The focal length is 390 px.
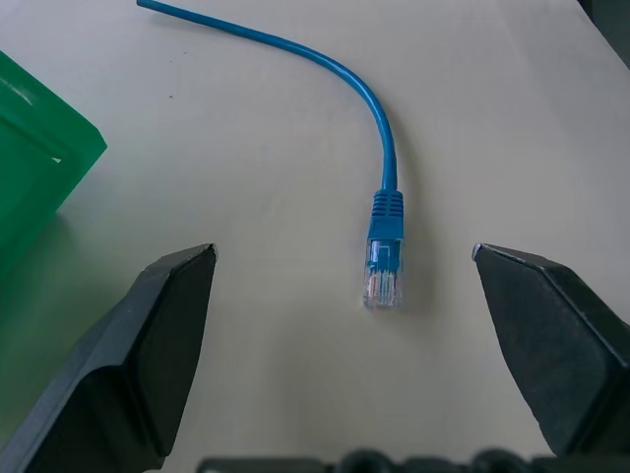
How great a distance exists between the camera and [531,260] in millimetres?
80

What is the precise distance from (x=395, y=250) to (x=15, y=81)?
0.385 ft

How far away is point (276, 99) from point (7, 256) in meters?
0.12

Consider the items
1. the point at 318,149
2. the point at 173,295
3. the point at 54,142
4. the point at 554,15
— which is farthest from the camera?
the point at 554,15

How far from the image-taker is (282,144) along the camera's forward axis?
6.21 inches

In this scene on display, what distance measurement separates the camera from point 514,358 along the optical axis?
8.3 centimetres

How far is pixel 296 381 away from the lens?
9.9 cm

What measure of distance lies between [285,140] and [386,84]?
0.06 m

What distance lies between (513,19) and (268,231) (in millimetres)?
196

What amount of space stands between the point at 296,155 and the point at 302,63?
6.3 cm

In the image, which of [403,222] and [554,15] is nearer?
[403,222]

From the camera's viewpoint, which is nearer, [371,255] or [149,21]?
[371,255]

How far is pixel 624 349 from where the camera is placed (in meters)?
0.06

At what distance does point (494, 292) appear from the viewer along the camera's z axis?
0.09 m

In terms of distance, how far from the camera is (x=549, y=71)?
19.3cm

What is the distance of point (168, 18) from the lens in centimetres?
20.8

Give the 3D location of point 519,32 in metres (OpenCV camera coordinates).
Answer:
(0.113, -0.114, 0.212)

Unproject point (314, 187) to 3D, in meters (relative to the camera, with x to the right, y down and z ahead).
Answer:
(0.000, -0.019, 0.147)

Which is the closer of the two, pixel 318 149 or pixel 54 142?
pixel 54 142

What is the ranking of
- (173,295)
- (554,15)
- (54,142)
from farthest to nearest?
(554,15) > (54,142) > (173,295)

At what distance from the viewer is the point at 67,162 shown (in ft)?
0.38

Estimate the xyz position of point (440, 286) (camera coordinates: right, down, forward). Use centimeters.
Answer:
(4.0, 1.6, 12.5)
